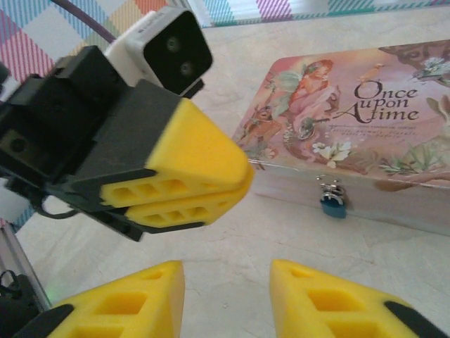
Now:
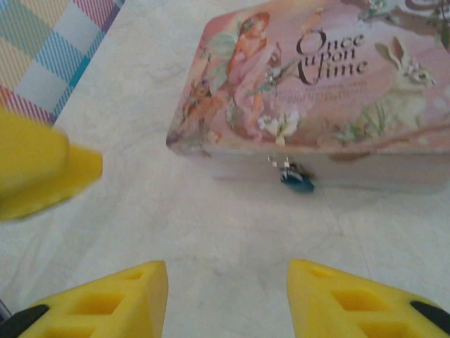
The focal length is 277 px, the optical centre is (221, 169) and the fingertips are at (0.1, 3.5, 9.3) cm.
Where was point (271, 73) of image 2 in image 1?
[329, 109]
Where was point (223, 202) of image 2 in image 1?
[261, 216]
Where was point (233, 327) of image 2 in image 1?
[254, 330]
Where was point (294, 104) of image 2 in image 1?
[347, 136]
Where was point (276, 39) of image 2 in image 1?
[337, 83]
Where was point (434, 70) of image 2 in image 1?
out of view
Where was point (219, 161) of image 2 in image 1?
[270, 175]
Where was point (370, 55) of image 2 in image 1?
[421, 107]
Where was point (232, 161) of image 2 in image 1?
[281, 177]
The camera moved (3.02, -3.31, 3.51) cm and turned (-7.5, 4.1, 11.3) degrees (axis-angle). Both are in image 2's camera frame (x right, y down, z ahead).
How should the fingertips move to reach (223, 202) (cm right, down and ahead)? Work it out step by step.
In image 1: (261, 216)
Lens distortion: small
Without the rotation = (261, 216) rotated by (7.5, -4.1, -11.3) degrees = (245, 173)
Disparity in y = 173 - 202 = -29 px
Pixels from centre = 173 - 169 = 4 px
Depth = (focal length * move down - pixels from centre * move ahead) / disparity = (277 * (-3.31) - 4 * 3.51) / (-29) = (-916.87 - 14.04) / (-29) = -930.91 / (-29) = 32.1 cm
Right of the camera = (x - centre x) * depth / focal length = (223 - 221) * 32.1 / 277 = 0.2 cm
Down from the camera = (y - centre y) * depth / focal length = (202 - 169) * 32.1 / 277 = 3.8 cm
Offset = (right, down, depth) - fingertips = (0.2, 3.8, 32.1) - (0.1, 3.5, 9.3) = (0.1, 0.3, 22.8) cm
Between the fingers? no
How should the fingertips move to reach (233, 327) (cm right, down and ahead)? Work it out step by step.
In image 1: (254, 330)
Lens distortion: small
Without the rotation = (254, 330) rotated by (7.5, -4.1, -11.3) degrees = (258, 277)
Disparity in y = 277 - 327 = -50 px
Pixels from centre = 277 - 169 = 108 px
Depth = (focal length * move down - pixels from centre * move ahead) / disparity = (277 * (-3.31) - 108 * 3.51) / (-50) = (-916.87 - 379.08) / (-50) = -1295.95 / (-50) = 25.9 cm
Right of the camera = (x - centre x) * depth / focal length = (233 - 221) * 25.9 / 277 = 1.1 cm
Down from the camera = (y - centre y) * depth / focal length = (327 - 169) * 25.9 / 277 = 14.8 cm
Offset = (right, down, depth) - fingertips = (1.1, 14.8, 25.9) - (0.1, 3.5, 9.3) = (1.0, 11.3, 16.6) cm
Between the fingers? no
